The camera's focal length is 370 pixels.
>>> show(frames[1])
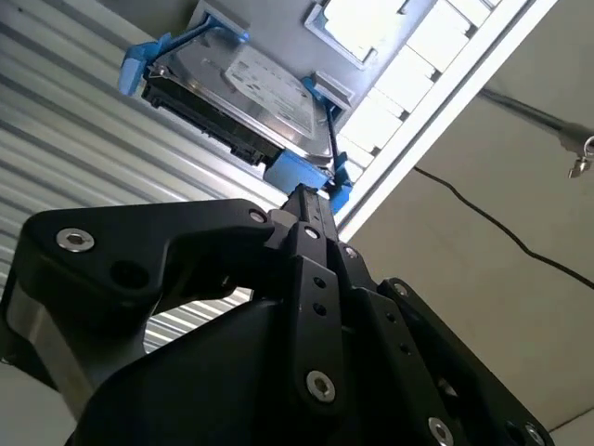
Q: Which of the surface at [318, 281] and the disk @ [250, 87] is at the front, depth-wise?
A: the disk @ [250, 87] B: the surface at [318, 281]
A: B
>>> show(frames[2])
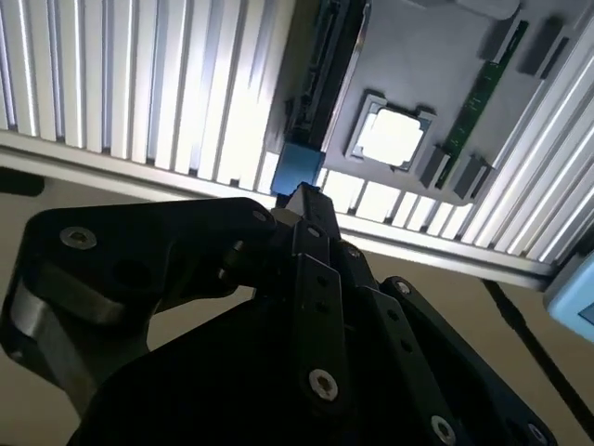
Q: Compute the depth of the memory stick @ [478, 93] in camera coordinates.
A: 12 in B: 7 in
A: A
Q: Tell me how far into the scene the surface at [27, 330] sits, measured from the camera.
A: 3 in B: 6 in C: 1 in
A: A
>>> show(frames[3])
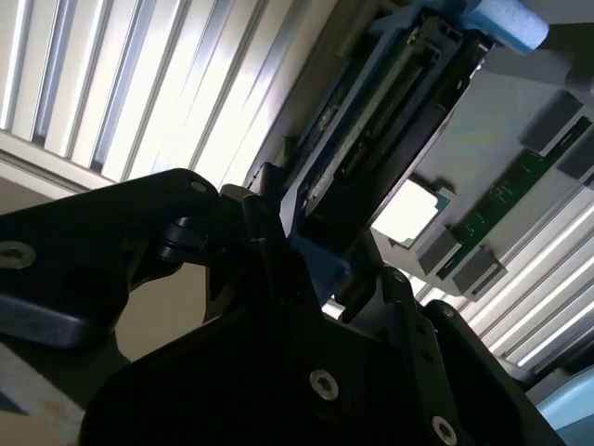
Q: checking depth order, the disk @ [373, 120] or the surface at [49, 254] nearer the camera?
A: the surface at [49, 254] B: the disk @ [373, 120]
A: A
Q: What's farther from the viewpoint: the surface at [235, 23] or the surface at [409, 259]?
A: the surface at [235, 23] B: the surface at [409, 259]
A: B
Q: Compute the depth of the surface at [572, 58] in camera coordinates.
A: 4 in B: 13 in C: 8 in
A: A
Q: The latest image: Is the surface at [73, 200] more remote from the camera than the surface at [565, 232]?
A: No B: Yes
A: A
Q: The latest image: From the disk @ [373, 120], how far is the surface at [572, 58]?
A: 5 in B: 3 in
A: B
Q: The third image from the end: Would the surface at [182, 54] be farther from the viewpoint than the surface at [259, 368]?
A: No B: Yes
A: B
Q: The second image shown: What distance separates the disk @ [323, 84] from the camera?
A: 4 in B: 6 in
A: B
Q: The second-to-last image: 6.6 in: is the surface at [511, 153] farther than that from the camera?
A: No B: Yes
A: B
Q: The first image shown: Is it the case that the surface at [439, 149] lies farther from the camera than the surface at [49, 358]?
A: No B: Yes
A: B
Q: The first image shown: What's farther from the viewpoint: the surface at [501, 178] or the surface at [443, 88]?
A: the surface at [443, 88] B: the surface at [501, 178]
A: B
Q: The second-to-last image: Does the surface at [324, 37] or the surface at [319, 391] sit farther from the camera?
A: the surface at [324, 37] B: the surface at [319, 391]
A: A
